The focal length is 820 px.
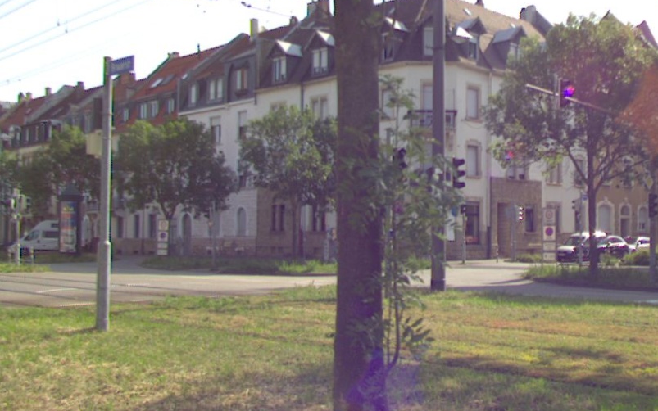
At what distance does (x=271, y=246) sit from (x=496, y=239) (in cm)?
1627

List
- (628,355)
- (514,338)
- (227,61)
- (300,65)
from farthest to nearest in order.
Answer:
(227,61) → (300,65) → (514,338) → (628,355)

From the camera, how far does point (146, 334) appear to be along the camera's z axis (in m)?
11.3

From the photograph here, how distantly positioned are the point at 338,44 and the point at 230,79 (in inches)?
2365

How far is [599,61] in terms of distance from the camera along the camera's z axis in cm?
2699

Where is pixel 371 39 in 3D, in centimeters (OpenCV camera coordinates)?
(22, -81, 411)

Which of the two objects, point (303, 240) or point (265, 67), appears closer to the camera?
point (303, 240)

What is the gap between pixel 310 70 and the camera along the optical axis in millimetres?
56716

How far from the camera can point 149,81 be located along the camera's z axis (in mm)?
80711

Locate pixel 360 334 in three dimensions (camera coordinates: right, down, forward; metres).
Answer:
(0.48, 1.78, 11.60)

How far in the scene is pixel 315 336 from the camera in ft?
37.1

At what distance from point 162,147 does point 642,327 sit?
4096cm

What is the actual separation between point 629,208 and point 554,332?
54322 mm

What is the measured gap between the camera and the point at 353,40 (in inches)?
160

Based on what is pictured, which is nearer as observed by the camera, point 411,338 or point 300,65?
point 411,338

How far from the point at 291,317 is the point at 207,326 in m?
1.64

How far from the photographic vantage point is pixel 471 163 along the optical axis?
163ft

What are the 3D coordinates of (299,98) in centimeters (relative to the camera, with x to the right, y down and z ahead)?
(-188, -709, 5666)

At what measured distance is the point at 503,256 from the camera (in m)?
51.7

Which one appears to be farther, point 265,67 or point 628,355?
point 265,67

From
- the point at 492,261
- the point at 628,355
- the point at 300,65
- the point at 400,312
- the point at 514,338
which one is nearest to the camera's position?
the point at 628,355

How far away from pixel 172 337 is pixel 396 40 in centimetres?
771

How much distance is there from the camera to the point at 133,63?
10755 millimetres
